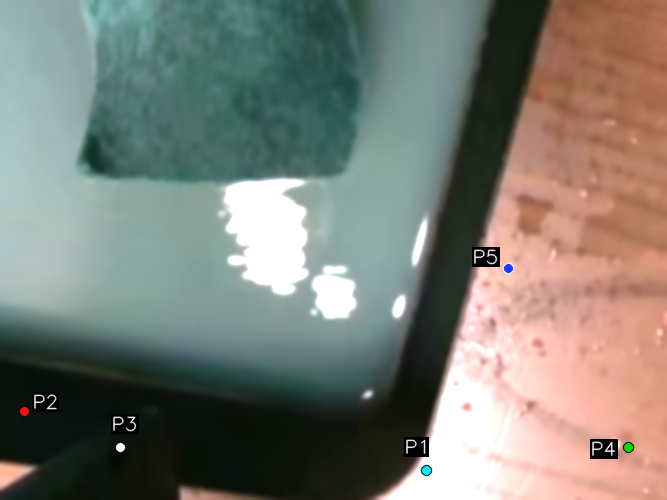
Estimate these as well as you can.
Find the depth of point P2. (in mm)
About 237 mm.

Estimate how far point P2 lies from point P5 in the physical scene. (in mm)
About 143 mm.

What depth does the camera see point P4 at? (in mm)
About 252 mm.

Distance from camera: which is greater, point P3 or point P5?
Point P5.

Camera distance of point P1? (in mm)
About 260 mm.

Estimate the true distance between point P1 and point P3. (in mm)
About 184 mm.

